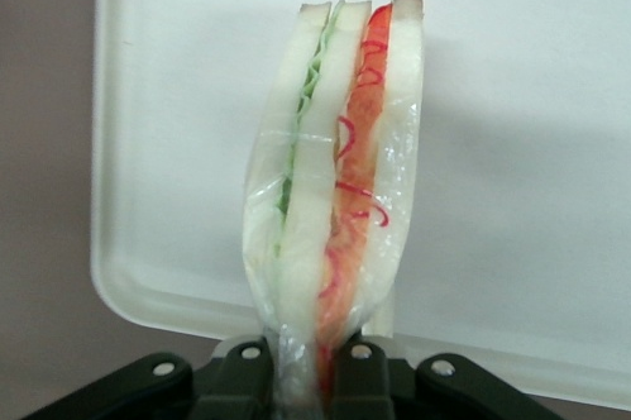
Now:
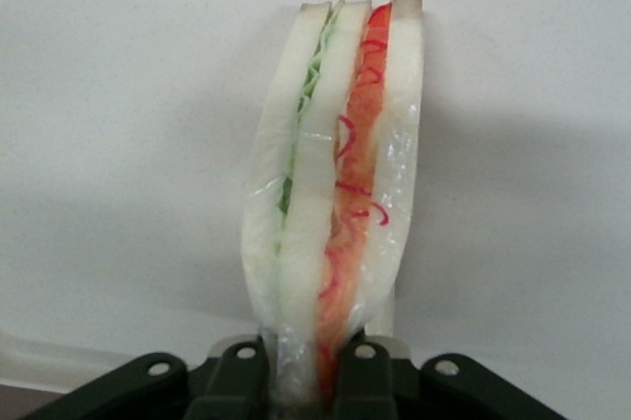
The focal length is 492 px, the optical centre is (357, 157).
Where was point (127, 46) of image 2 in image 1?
[261, 51]
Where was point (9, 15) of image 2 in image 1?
[168, 25]
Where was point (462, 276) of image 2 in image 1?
[522, 244]
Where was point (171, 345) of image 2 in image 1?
hidden
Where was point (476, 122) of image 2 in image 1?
[541, 117]
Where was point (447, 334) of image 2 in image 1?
[507, 293]
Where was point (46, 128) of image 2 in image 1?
[189, 116]
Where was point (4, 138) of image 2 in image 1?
[154, 124]
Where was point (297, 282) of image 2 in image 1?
moved
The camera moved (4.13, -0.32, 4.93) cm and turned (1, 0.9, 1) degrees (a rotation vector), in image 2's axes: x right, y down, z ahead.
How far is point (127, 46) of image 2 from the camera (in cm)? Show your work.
Match in image 1: (261, 51)
Lens distortion: small
Without the rotation = (261, 51) rotated by (-1, -0.9, -1) degrees = (252, 61)
Parallax in x = 252 − 127 = 125 px
Pixels from centre = 252 − 357 = -105 px
Depth = (focal length × move right − pixels from centre × move ahead) ÷ parallax = (492 × 4.13 − (-105) × 4.93) ÷ 125 = (2031.96 − (-517.65)) ÷ 125 = 2549.61 ÷ 125 = 20.4 cm
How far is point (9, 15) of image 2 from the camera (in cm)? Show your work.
Match in image 1: (168, 25)
Lens distortion: small
Without the rotation = (168, 25) rotated by (-1, -0.9, -1) degrees = (158, 37)
Parallax in x = 158 − 9 = 149 px
Pixels from centre = 158 − 357 = -199 px
Depth = (focal length × move right − pixels from centre × move ahead) ÷ parallax = (492 × 4.13 − (-199) × 4.93) ÷ 149 = (2031.96 − (-981.07)) ÷ 149 = 3013.03 ÷ 149 = 20.2 cm
